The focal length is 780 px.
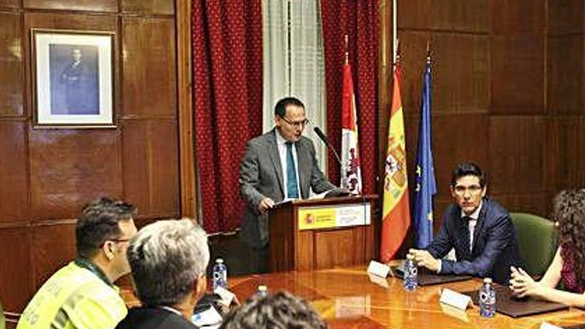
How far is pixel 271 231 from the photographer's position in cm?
407

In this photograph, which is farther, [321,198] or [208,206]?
[208,206]

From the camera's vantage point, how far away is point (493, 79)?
590cm

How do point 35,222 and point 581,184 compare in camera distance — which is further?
point 581,184

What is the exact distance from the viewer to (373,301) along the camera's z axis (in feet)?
10.1

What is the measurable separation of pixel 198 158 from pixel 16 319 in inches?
57.4

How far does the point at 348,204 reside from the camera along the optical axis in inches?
154

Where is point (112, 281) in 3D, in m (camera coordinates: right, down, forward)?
(-0.58, 0.38, 2.52)

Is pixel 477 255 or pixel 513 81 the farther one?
pixel 513 81

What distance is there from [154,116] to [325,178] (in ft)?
3.77

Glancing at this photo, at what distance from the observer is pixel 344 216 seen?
3.88 metres

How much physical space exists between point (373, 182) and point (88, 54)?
2103 mm

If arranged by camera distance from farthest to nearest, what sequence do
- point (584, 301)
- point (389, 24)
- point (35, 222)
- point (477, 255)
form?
point (389, 24) → point (35, 222) → point (477, 255) → point (584, 301)

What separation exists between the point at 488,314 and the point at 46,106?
2.97 m

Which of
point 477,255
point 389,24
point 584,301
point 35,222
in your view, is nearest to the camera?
point 584,301

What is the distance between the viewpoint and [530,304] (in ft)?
9.64

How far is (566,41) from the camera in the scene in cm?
591

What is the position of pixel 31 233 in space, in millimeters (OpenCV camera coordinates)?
(-1545, 409, 4667)

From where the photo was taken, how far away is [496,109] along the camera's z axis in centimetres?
593

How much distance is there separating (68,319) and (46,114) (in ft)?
8.68

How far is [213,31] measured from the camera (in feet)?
16.3

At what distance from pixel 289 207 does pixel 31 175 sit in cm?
174

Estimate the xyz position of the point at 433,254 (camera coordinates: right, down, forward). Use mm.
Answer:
(718, 460, 3933)
